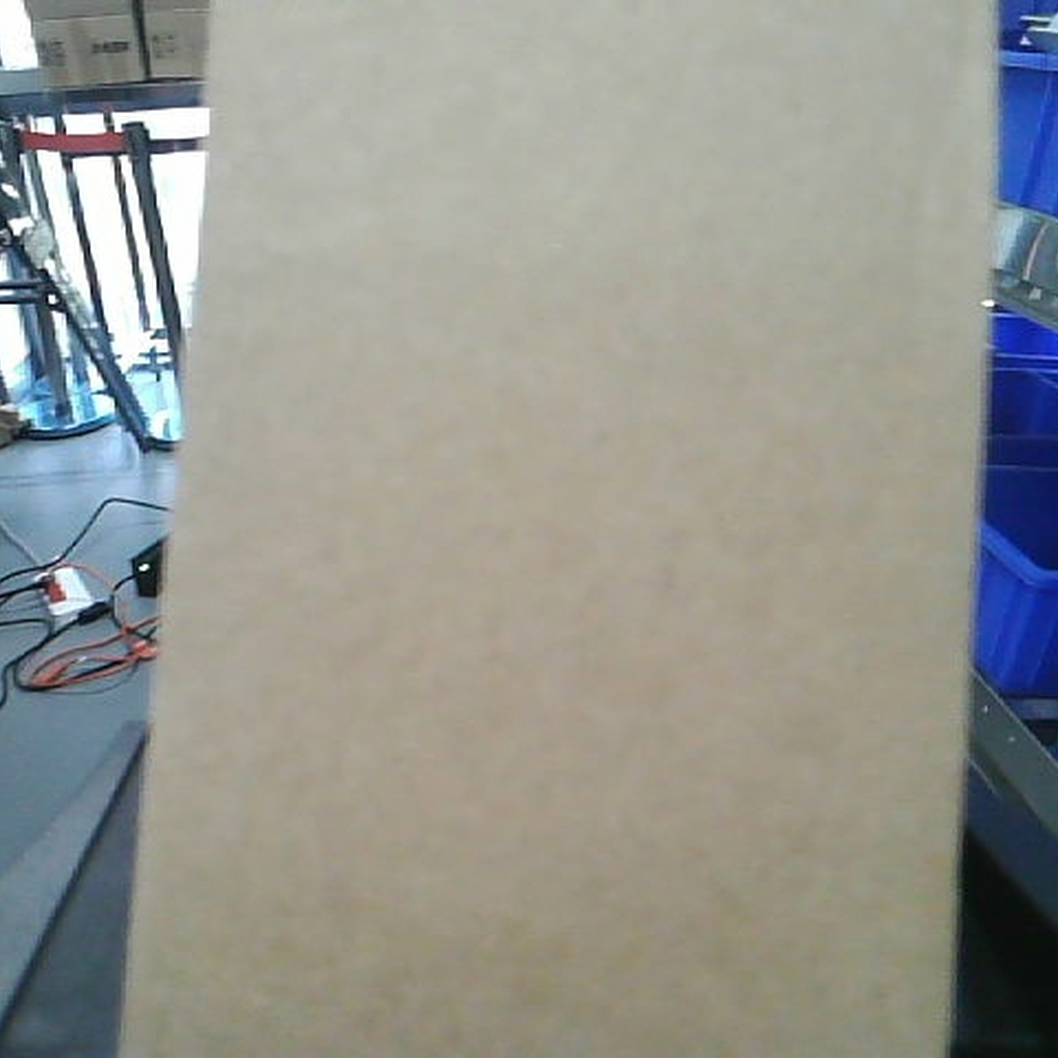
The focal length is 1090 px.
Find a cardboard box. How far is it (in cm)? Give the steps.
Location: (558, 508)
Opposite edges: (176, 508), (973, 551)
Apparent span = √((973 − 176)² + (551 − 508)²) = 798 px
Physical span ≈ 5.2 cm
Distance = focal length × physical span ÷ apparent span = 1090 × 5.2 ÷ 798 = 7.1 cm
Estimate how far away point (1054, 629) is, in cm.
103.2
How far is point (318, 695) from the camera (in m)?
0.07
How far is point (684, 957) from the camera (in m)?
0.07
